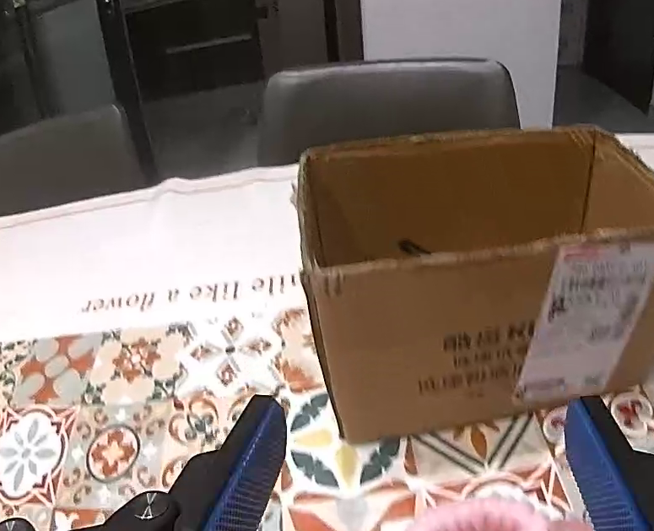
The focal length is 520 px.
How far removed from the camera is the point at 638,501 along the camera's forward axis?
2.64 inches

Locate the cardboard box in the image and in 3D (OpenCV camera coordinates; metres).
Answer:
(499,280), at (0.087, 0.008, 0.255)

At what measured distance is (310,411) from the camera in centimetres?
37.0

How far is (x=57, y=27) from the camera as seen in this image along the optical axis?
2366 millimetres

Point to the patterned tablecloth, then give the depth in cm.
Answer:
(9,449), 36.9 cm

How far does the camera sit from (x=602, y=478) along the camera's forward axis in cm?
8.1

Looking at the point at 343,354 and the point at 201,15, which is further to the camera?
the point at 201,15

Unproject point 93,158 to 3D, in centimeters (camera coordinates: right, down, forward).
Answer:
(-36.4, -16.1, 73.0)

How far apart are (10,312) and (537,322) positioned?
553mm

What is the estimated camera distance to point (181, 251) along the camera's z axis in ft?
1.867

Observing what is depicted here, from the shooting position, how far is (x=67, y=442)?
37.1 cm

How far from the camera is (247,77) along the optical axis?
324.6 cm

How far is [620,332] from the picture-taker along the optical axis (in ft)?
0.944

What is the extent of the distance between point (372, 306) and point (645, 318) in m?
0.178

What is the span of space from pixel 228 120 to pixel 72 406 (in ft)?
8.824

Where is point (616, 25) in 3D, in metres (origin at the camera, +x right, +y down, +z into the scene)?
(1.773, -1.562, 2.675)

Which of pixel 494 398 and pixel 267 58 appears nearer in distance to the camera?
pixel 494 398

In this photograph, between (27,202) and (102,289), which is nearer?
(102,289)

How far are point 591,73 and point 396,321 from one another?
11.998 feet
